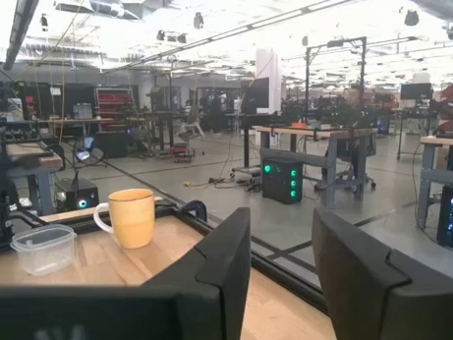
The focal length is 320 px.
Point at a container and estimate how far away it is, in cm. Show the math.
Location: (43, 245)
Endpoints: (39, 227), (53, 270)
Apparent size = sqrt((53 - 39)**2 + (270 - 227)**2) = 45 px
True size ~ 7.9 cm
Distance from the camera = focal length * true size / apparent size = 320 * 7.9 / 45 = 56.2 cm
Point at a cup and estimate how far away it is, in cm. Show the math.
Location: (130, 205)
Endpoints: (124, 191), (124, 248)
Apparent size = 248 - 191 = 57 px
True size ~ 11.2 cm
Distance from the camera = focal length * true size / apparent size = 320 * 11.2 / 57 = 62.9 cm
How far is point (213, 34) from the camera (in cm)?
515.4
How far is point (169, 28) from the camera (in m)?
5.150
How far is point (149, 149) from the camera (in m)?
5.439
